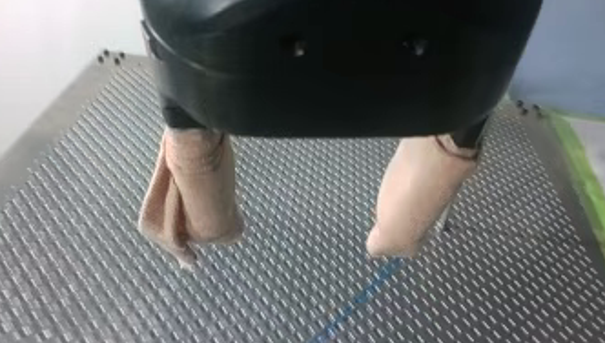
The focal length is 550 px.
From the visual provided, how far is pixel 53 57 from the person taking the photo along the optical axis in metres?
1.554

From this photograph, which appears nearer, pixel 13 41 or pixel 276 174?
pixel 276 174

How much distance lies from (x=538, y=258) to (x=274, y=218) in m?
0.323

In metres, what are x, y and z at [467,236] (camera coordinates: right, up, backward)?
(0.206, -0.081, -0.703)

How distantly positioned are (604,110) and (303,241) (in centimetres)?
72.4

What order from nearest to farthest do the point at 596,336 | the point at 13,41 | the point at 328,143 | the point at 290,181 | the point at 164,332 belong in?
the point at 164,332 < the point at 596,336 < the point at 290,181 < the point at 328,143 < the point at 13,41

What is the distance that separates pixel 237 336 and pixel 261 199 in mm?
223

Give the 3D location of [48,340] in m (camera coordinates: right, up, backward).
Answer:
(-0.239, -0.158, -0.508)

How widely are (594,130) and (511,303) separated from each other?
51.4 centimetres

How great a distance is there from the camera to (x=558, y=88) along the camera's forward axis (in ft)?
3.673

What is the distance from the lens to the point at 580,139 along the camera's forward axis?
3.114 feet

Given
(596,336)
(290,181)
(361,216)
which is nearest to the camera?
(596,336)

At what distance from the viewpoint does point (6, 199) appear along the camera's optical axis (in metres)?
0.665

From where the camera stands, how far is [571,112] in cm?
106.0

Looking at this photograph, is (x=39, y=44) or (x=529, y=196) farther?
(x=39, y=44)

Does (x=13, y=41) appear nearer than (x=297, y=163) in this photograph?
No

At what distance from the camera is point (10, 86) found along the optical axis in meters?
1.621

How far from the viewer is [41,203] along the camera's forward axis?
0.666m

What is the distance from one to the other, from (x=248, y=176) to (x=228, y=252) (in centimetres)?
15.7

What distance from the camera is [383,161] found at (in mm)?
828

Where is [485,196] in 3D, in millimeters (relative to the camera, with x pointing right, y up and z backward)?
(253, -34, -779)

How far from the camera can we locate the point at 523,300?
0.619 meters

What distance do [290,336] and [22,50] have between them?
137.0 centimetres
